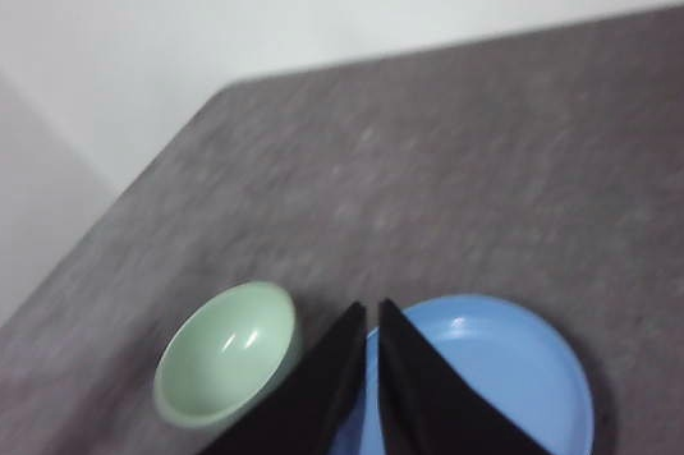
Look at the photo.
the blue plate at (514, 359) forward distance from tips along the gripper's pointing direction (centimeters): 25
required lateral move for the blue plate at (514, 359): right
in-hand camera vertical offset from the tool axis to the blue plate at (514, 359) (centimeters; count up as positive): -21
